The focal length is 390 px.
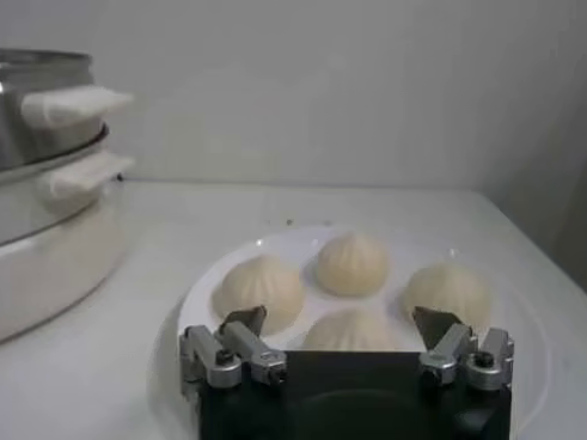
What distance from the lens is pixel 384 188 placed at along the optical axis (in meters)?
0.67

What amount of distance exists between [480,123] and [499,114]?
3.2 centimetres

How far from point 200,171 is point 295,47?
0.836ft

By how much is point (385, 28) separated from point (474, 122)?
0.20 m

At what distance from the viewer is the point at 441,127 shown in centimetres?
61.6

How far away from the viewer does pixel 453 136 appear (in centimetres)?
62.1

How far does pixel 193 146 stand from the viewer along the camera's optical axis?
25.95 inches

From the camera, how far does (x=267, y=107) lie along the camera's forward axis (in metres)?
0.62

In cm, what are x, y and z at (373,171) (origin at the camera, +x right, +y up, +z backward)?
(13.6, 8.2, -65.4)

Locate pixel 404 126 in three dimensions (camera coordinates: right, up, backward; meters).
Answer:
(0.180, 0.151, -0.621)

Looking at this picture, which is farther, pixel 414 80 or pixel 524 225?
pixel 524 225

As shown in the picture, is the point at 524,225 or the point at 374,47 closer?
the point at 374,47

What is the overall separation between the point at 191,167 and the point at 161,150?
5.5cm

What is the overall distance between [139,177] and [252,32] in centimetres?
30.7

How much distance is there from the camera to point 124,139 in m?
0.66

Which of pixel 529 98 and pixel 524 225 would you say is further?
pixel 524 225

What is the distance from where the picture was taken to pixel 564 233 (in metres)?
0.68

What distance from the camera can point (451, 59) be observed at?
0.57 metres

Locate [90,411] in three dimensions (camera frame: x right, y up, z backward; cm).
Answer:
(-13.9, -13.1, -27.6)

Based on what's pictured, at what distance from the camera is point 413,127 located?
621 millimetres

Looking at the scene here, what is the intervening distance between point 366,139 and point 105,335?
46.3 cm
